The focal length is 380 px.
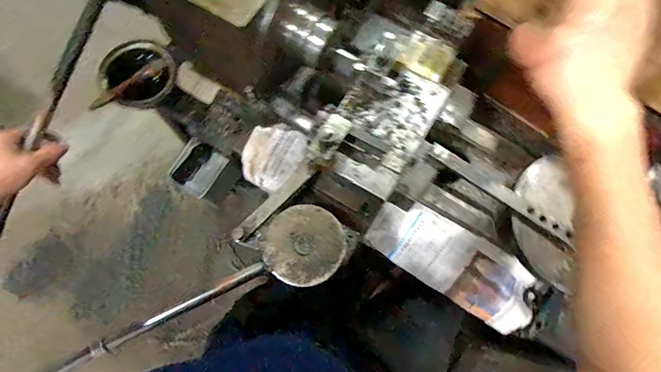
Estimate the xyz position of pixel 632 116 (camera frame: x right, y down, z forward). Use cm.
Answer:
(22.3, -5.1, 28.2)

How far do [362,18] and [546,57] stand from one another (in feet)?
1.690

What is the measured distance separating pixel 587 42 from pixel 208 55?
0.617 meters

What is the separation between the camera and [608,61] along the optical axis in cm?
28.1

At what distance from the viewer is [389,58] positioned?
478 millimetres

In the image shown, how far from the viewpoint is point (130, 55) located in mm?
700

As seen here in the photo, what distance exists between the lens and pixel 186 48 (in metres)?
0.695

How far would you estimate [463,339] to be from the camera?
41.22 inches

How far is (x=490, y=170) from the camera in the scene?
0.579 metres

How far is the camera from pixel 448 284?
2.046 ft

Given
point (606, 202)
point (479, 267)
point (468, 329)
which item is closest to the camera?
point (606, 202)

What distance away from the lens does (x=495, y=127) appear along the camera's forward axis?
1.865 ft

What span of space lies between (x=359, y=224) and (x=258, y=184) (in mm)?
279

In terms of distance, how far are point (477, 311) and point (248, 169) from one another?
1.528ft

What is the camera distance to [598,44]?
11.07 inches

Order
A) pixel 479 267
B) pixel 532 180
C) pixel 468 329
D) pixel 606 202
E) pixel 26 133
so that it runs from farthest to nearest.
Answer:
pixel 468 329
pixel 479 267
pixel 532 180
pixel 26 133
pixel 606 202

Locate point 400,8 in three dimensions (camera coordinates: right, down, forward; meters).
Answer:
(0.139, -0.352, 0.760)

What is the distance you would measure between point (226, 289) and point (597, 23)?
1.482 ft

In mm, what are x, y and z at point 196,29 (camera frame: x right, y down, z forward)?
(-241, -281, 689)

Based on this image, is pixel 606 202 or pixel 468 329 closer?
pixel 606 202

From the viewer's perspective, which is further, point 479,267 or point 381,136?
point 479,267

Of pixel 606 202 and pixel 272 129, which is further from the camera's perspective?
pixel 272 129

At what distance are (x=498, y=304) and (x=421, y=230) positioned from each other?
0.167 m
